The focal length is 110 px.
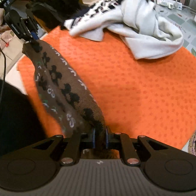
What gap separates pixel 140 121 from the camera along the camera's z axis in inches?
11.70

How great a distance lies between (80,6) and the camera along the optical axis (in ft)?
2.09

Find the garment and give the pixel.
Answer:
(64, 85)

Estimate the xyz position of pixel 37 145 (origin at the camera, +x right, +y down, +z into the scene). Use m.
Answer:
(-0.045, 0.034, 0.067)

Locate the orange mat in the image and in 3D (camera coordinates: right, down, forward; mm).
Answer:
(133, 90), at (110, -23, 329)

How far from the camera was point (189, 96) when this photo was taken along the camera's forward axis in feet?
0.92

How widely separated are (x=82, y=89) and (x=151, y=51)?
26.8 centimetres

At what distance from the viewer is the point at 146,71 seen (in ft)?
1.11

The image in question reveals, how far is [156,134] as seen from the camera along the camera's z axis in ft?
0.90

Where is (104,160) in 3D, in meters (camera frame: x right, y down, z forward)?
(0.004, 0.035, 0.055)

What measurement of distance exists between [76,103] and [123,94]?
22.5cm

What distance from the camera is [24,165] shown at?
0.135ft

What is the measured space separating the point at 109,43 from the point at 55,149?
17.13 inches

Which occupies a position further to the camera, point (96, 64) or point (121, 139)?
point (96, 64)

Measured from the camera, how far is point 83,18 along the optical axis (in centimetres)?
46.6

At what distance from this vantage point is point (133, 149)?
0.216 ft

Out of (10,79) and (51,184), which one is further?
(10,79)

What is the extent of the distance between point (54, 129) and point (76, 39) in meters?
0.39

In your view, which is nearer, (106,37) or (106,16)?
(106,16)
